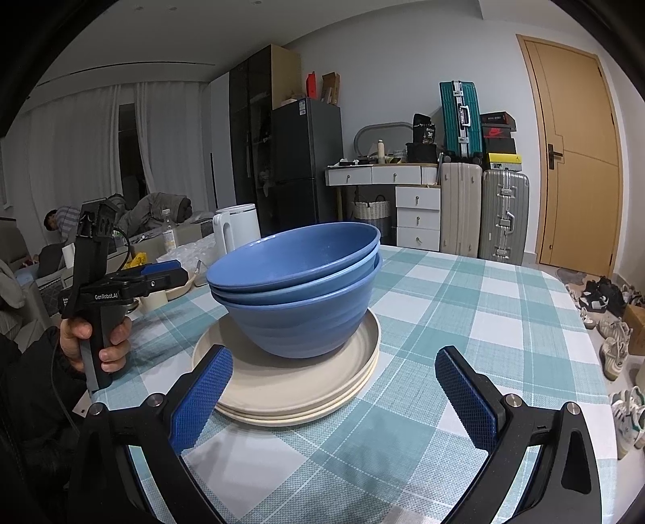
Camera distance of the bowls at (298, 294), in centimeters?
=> 16 centimeters
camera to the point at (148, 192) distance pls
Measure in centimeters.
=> 238 centimeters
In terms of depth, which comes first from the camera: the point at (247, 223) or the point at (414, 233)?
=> The point at (247, 223)
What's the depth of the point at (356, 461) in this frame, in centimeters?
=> 14 centimeters
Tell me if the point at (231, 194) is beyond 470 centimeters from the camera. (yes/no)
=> No
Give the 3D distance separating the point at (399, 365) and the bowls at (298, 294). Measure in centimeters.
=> 15 centimeters
